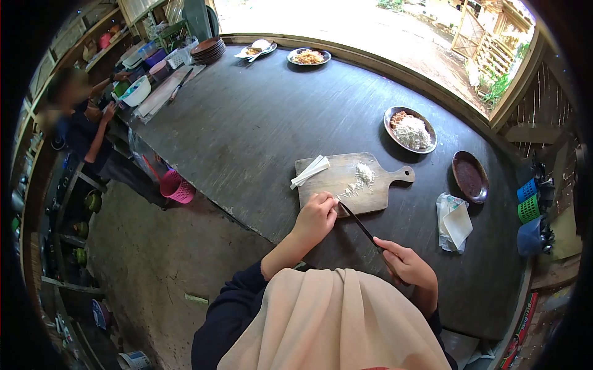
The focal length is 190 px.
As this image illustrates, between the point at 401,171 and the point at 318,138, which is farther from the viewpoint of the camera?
the point at 318,138

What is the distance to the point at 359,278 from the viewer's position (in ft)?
0.916

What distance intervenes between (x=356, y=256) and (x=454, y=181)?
0.406 meters

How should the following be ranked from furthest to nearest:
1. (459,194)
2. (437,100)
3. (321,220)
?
(437,100), (459,194), (321,220)

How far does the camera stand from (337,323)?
0.595 feet

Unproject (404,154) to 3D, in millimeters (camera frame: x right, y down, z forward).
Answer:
(302, -108, 479)

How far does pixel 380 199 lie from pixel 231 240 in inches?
48.98

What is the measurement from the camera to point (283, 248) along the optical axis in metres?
0.367

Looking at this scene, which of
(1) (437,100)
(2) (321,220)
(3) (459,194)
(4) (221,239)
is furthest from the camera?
(4) (221,239)

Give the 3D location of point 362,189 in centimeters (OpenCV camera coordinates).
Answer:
(15.5, -0.7, 44.4)

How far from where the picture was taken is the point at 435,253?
14.90 inches

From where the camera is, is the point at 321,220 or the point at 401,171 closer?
the point at 321,220

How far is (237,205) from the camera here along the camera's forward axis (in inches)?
17.97

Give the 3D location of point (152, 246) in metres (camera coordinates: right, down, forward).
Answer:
(-1.383, 0.507, 1.334)

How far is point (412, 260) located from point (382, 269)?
9.9 cm

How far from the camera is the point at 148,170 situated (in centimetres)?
113.1

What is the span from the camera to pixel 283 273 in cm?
28.6

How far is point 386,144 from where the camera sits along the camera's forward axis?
498mm

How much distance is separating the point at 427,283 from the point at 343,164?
0.343 metres

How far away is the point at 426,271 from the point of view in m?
0.282

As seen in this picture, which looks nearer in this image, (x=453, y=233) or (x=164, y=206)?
(x=453, y=233)

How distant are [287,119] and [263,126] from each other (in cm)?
7.5

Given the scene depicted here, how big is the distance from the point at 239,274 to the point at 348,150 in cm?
41.8
